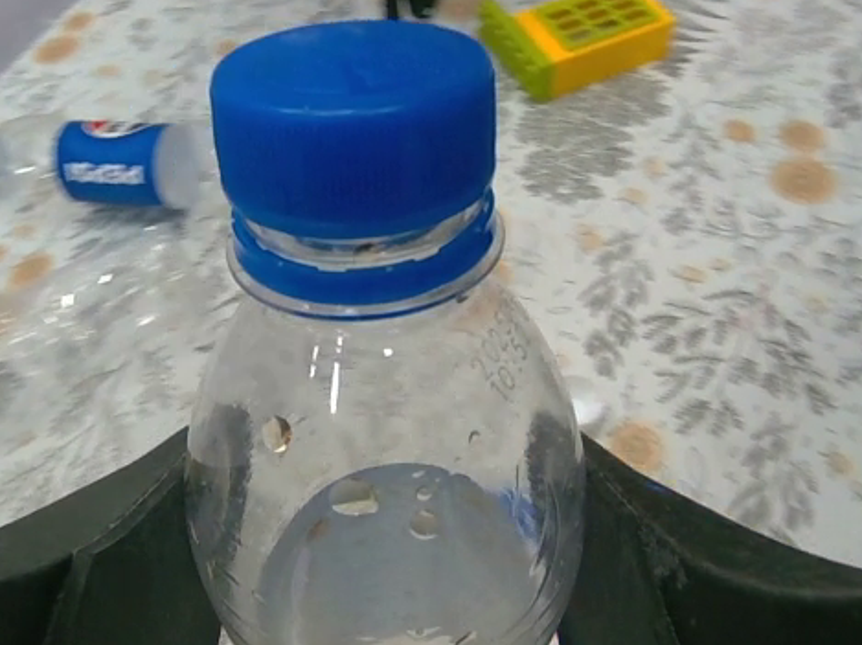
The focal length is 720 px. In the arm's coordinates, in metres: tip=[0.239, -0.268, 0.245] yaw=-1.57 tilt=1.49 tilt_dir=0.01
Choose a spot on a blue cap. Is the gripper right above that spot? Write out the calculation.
Blue cap: pixel (357, 125)
Spot straight below the gripper: (390, 426)
Error right in the image ≈ 0.009 m, ignoring height (the point only appears left of the landing spot because of the viewpoint)
Error up in the image ≈ -0.018 m, ignoring height (the point only appears above the landing spot because of the viewpoint)
Image right, in the arm's axes = (cos(yaw), sin(yaw)) = (cos(-1.57), sin(-1.57)) = (0.001, -1.000)
Image up, in the arm's axes = (-sin(yaw), cos(yaw)) = (1.000, 0.001)
Move = error right · image right + error up · image up = 0.009 · (0.001, -1.000) + (-0.018) · (1.000, 0.001) = (-0.018, -0.009) m
Target = tip + move = (0.239, -0.268) + (-0.018, -0.009) = (0.221, -0.277) m
Length of the move = √((-0.018)² + (-0.009)²) = 0.02012 m
Lined up (within 0.02 m)? 0.02012 ≥ 0.02, so no
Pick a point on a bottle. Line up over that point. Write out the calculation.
Bottle: pixel (107, 162)
Spot straight below the gripper: (390, 426)
Error right in the image ≈ -0.209 m
Error up in the image ≈ 0.286 m
Image right, in the arm's axes = (cos(yaw), sin(yaw)) = (cos(-1.57), sin(-1.57)) = (0.001, -1.000)
Image up, in the arm's axes = (-sin(yaw), cos(yaw)) = (1.000, 0.001)
Move = error right · image right + error up · image up = -0.209 · (0.001, -1.000) + 0.286 · (1.000, 0.001) = (0.286, 0.209) m
Target = tip + move = (0.239, -0.268) + (0.286, 0.209) = (0.525, -0.059) m
Length of the move = √(0.286² + 0.209²) = 0.354 m
Lined up to begin with (within 0.02 m)? 0.354 ≥ 0.02, so no
